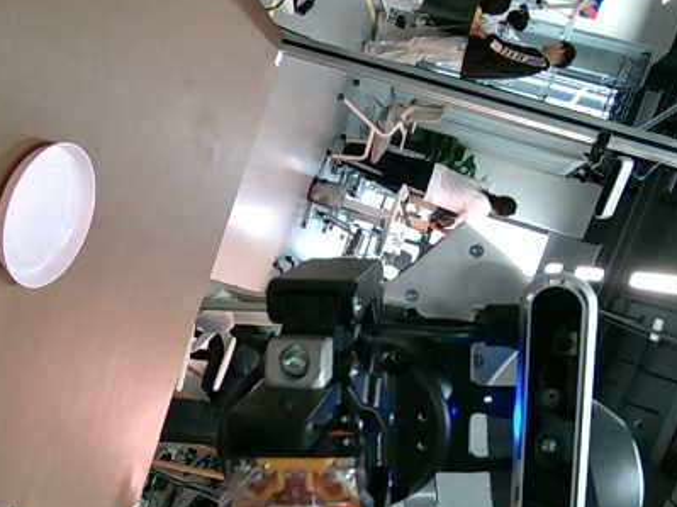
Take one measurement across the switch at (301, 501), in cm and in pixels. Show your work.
Real span ≈ 3.3 cm
Opposite edges: (229, 501), (360, 501)
Span in the image = 360 − 229 = 131 px
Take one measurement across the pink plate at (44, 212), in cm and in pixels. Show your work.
Real span ≈ 18.7 cm
Opposite edges: (20, 286), (68, 142)
Span in the image = √((68 − 20)² + (286 − 142)²) = 152 px
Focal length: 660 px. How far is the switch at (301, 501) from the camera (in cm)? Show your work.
Distance = focal length × real span ÷ span in the image = 660 × 3.3 ÷ 131 = 16.6 cm
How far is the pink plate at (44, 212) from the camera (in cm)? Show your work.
Distance = focal length × real span ÷ span in the image = 660 × 18.7 ÷ 152 = 81.2 cm
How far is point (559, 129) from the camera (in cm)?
125.6
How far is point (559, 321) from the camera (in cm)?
21.3
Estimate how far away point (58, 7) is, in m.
0.721
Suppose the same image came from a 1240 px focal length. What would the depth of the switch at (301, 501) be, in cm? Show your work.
Distance = focal length × real span ÷ span in the image = 1240 × 3.3 ÷ 131 = 31.2 cm
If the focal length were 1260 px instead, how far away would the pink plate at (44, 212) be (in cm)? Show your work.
Distance = focal length × real span ÷ span in the image = 1260 × 18.7 ÷ 152 = 155.0 cm
